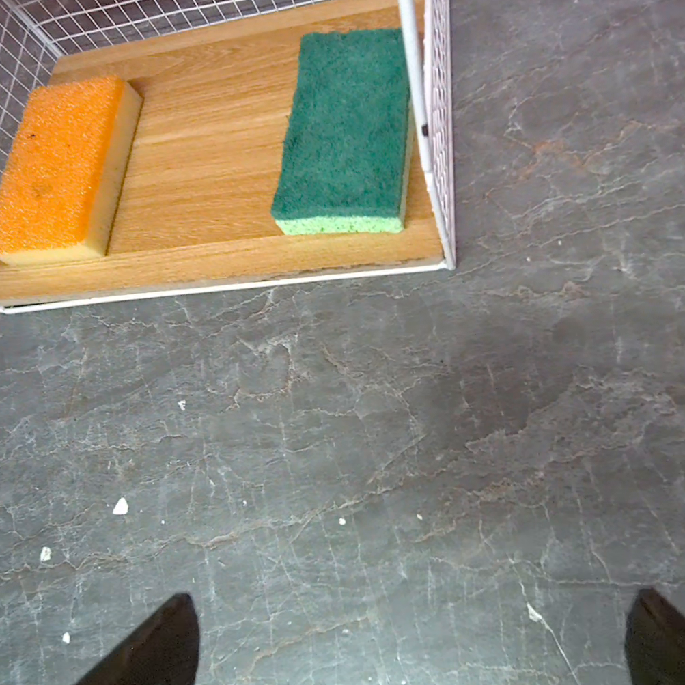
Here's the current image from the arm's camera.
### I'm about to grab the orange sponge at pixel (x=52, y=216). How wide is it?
About 7.4 cm.

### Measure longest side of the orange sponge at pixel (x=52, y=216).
About 11.9 cm.

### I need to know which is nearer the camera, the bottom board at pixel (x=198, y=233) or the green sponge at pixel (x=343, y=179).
The green sponge.

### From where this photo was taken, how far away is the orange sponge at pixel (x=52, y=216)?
About 27.3 cm.

